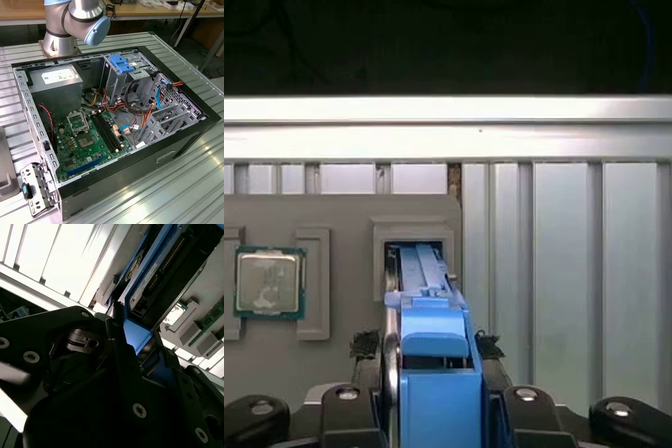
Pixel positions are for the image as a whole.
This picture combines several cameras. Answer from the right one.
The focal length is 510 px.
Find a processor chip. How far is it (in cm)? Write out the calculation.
Location: (269, 281)
Edge pixels: (235, 282), (305, 284)
Apparent size = sqrt((305 - 235)^2 + (284 - 282)^2) = 70 px
Actual size: about 3.6 cm
Distance from the camera = focal length * actual size / apparent size = 510 * 3.6 / 70 = 26.2 cm
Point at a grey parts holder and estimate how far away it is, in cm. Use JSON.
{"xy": [340, 365], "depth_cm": 27.3}
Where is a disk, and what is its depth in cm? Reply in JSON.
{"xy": [431, 355], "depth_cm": 13.5}
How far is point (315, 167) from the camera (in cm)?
28.2
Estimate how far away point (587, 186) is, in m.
0.283
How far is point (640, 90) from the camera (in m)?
1.101
